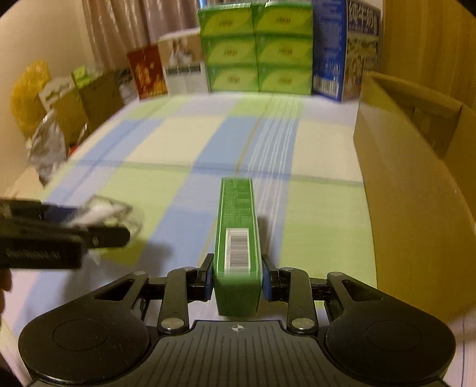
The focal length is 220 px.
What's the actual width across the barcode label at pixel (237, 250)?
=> 0.5 inches
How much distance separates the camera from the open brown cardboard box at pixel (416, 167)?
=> 4.6 inches
